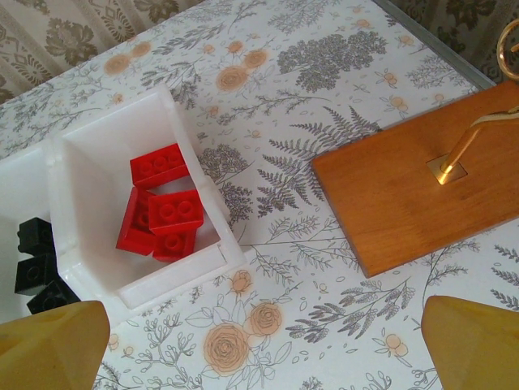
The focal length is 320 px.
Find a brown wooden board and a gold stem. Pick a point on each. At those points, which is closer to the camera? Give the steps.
Brown wooden board: at (413, 171), depth ≈ 28.6 cm
Gold stem: at (462, 146), depth ≈ 24.4 cm
Compare the depths: 24.4 < 28.6
Answer: gold stem
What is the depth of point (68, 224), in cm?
25.5
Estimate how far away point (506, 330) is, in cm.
6.9
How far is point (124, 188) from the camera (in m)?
0.35
